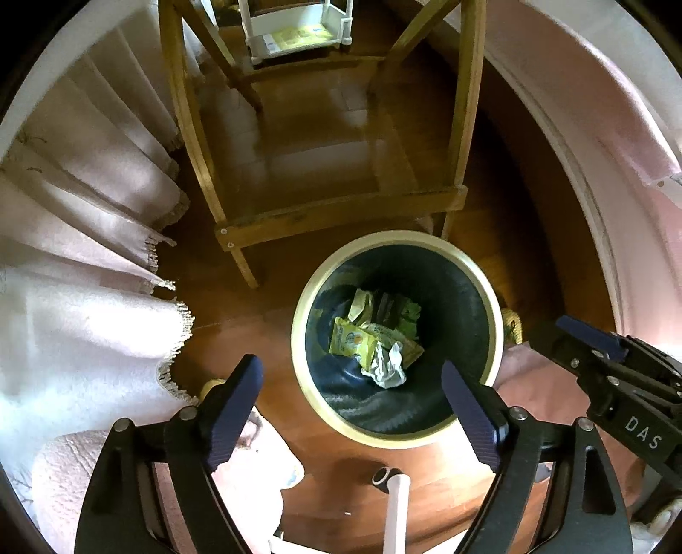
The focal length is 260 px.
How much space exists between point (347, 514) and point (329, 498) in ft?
0.22

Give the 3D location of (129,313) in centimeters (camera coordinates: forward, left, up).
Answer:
(27.9, 32.5, -3.4)

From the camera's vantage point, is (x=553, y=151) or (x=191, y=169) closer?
(x=553, y=151)

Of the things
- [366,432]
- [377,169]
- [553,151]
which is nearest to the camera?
[366,432]

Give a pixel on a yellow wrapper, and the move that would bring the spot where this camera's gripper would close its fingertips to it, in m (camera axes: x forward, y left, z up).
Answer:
(352,339), offset (0.304, 0.000, -0.047)

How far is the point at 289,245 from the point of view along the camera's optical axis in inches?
20.05

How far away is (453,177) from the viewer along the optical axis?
1.251 ft

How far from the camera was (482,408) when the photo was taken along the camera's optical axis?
73mm

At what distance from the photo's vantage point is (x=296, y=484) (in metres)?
0.44

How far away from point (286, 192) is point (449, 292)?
40.9 centimetres

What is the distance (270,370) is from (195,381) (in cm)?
17.2

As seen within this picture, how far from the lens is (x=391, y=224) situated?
0.54 meters

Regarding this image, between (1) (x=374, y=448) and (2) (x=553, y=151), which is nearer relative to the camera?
(2) (x=553, y=151)

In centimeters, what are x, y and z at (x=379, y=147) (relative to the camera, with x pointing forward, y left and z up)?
(57.7, -6.7, 35.3)

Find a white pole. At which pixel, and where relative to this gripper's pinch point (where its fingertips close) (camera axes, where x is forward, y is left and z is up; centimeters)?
(397, 512), offset (23.2, -8.5, -39.0)

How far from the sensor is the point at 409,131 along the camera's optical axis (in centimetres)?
59.1

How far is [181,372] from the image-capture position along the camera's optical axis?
44.7 centimetres

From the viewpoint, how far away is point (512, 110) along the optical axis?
0.36 meters

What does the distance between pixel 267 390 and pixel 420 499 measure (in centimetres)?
43.8
